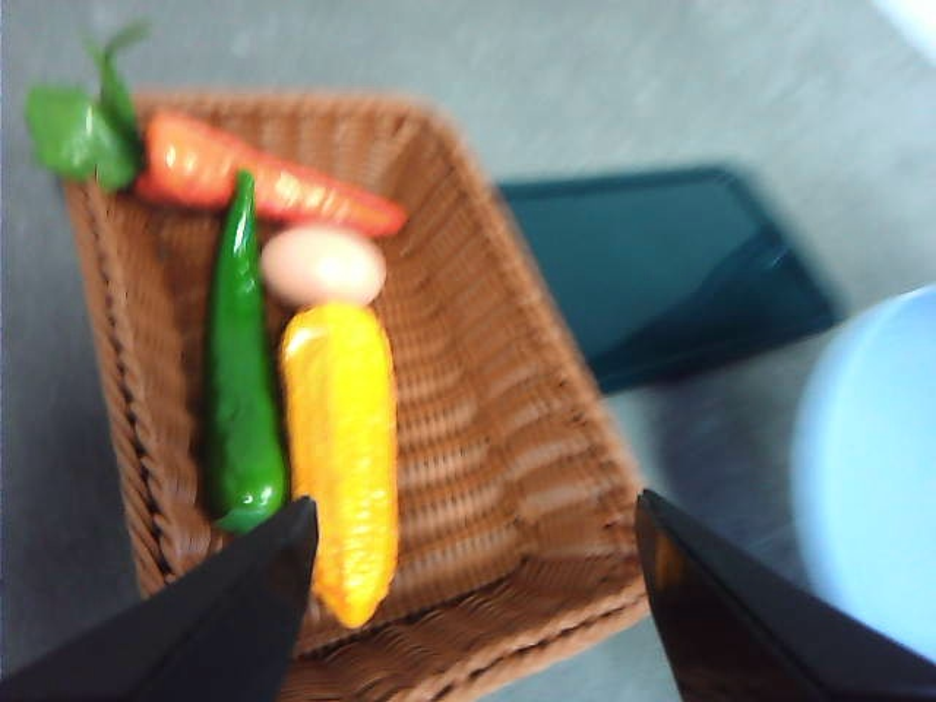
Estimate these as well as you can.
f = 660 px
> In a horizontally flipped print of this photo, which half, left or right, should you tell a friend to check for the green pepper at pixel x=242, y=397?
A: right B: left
A: right
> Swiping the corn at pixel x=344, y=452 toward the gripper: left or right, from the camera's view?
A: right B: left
A: right
